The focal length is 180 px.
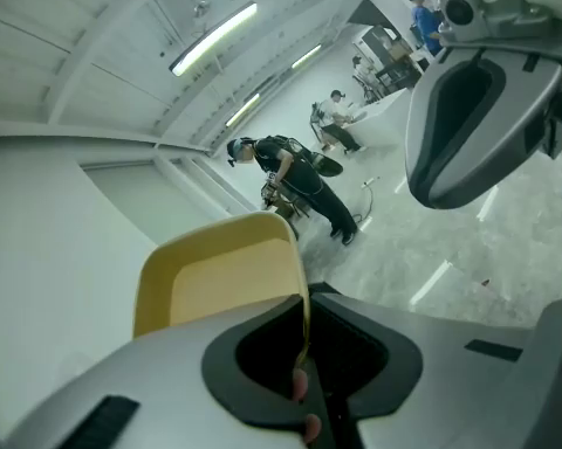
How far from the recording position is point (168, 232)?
1.69 m

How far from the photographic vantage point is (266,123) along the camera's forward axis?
4.57 metres

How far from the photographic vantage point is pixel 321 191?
5.543ft

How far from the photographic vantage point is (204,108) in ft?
10.16

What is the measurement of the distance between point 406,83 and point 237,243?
19.796 ft

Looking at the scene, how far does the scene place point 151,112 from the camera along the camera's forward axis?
1.99 metres

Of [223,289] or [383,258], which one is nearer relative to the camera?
[223,289]

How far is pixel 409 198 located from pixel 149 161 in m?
3.57

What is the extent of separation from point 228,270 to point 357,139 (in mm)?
3687

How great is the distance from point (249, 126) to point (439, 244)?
5083mm

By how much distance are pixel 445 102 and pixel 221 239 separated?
196mm

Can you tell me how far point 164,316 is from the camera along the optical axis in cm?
16.4

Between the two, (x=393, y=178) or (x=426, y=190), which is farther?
(x=393, y=178)

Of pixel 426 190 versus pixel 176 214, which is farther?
pixel 176 214

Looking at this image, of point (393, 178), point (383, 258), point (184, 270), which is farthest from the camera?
point (393, 178)

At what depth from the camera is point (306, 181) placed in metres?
1.62

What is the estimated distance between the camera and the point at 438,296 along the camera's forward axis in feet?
2.69

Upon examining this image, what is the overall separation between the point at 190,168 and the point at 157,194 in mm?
1668

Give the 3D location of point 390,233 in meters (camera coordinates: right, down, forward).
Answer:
(1.015, 0.095, 1.466)

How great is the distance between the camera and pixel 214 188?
3642 mm

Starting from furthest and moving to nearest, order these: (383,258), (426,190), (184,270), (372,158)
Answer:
(372,158), (383,258), (184,270), (426,190)

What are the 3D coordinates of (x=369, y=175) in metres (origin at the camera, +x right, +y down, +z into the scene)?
(1.312, -0.721, 2.371)

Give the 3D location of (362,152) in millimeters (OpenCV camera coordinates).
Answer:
(1605, -1434, 3113)
